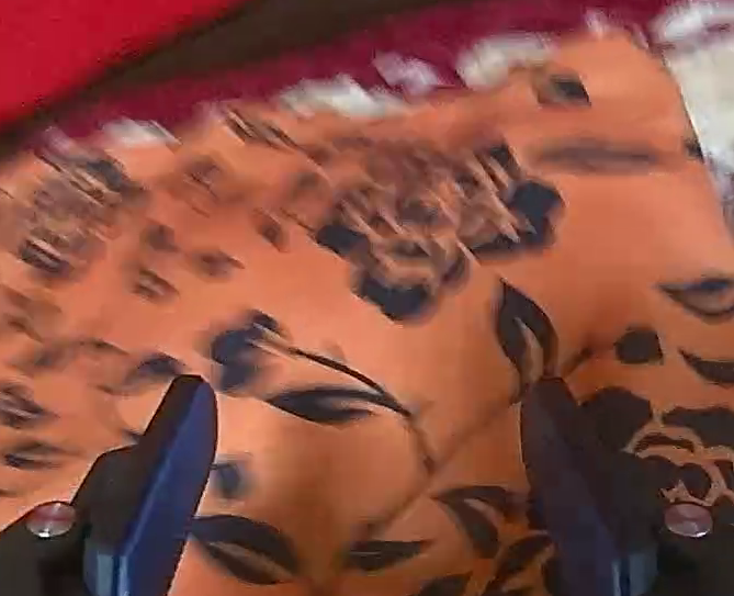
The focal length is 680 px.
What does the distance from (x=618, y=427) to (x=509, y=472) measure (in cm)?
2.6

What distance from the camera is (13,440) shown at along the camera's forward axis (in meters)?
0.204

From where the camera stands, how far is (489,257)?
0.188 meters

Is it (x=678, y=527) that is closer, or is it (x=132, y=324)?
(x=678, y=527)

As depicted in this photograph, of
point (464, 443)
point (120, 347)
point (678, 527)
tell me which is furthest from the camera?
point (120, 347)

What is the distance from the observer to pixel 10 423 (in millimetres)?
210

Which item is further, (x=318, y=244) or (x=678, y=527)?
(x=318, y=244)

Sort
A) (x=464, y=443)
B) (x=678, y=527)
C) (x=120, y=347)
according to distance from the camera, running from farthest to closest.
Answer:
(x=120, y=347)
(x=464, y=443)
(x=678, y=527)

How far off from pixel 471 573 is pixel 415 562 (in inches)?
0.49

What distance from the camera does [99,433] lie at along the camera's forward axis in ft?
0.629

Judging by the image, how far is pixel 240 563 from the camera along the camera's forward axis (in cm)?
14.8

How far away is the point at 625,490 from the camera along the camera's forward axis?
85 mm

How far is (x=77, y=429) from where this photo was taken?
19.7 cm

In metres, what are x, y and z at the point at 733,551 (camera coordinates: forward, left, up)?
(0.071, -0.045, -0.033)

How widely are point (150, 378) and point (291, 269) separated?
0.056 m

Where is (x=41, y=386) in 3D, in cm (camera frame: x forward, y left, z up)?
(21.7, 11.3, -3.5)

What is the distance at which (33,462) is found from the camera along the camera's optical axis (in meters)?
0.193

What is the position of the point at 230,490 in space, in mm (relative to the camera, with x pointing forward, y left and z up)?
(162, 33, -49)

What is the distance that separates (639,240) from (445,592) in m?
0.104

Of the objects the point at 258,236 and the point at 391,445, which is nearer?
the point at 391,445

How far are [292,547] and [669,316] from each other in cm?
10.5

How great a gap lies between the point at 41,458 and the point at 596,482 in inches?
6.77

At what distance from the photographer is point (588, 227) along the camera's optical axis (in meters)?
0.181
